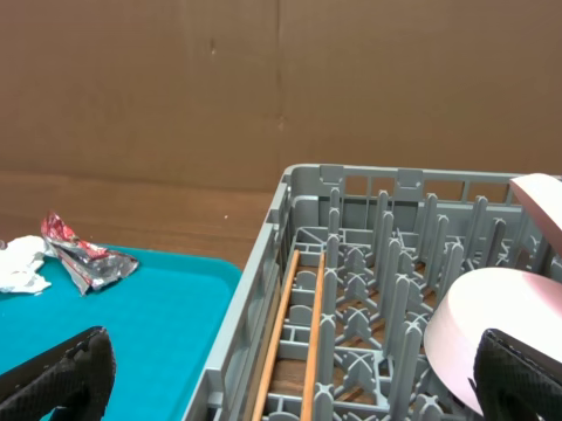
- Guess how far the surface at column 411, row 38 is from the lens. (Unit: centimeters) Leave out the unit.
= 50.9
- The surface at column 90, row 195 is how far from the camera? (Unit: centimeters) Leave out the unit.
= 64.5
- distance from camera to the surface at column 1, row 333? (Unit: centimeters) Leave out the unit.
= 35.7
